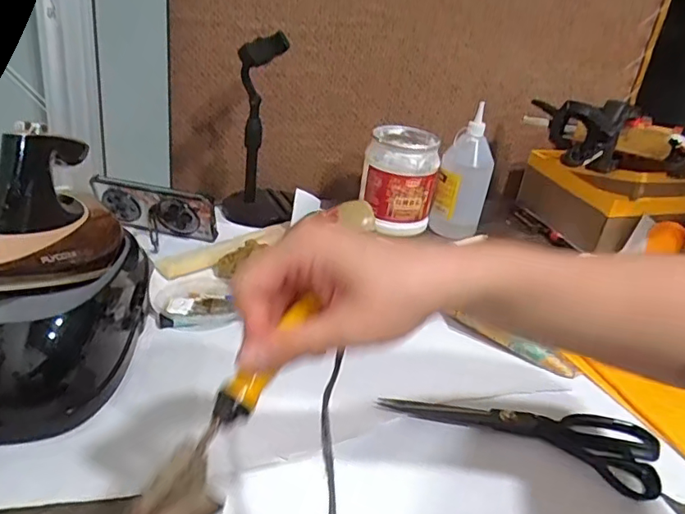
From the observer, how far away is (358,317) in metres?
0.265

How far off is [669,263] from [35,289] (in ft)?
1.492

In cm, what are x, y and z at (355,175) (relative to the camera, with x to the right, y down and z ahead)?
(2.2, -14.2, 92.9)

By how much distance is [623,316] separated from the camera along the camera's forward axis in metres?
0.323

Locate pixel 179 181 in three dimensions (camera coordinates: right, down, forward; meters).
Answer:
(-0.271, -0.124, 0.882)

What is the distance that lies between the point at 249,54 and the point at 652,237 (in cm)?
64.2

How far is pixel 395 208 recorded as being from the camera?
0.788 m

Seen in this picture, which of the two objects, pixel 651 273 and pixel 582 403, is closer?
pixel 651 273

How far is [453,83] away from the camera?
31.35 inches

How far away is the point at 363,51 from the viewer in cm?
81.7

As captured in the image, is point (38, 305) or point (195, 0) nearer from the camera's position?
point (38, 305)

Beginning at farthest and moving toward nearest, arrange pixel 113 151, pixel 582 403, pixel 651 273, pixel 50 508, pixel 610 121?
pixel 113 151 → pixel 610 121 → pixel 582 403 → pixel 50 508 → pixel 651 273

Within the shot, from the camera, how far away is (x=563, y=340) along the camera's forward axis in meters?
0.332

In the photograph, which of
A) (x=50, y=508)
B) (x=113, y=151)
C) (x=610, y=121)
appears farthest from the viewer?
(x=113, y=151)

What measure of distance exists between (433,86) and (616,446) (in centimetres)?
57.3

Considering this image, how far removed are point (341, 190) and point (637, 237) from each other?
0.473 meters

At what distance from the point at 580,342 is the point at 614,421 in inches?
8.62

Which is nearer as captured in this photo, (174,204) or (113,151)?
(174,204)

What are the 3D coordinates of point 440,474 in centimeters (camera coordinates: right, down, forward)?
(7.9, 17.4, 43.1)

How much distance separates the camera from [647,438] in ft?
1.580

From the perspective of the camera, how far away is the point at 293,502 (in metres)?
0.382

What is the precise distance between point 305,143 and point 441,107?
233 millimetres

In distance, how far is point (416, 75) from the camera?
83.3 centimetres
